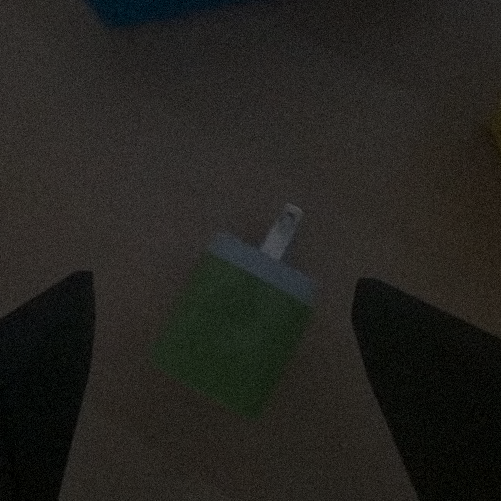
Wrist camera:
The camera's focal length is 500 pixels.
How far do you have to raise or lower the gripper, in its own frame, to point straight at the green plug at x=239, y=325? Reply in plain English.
11 mm down in the tool frame.
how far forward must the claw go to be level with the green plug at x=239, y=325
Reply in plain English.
11 mm forward.
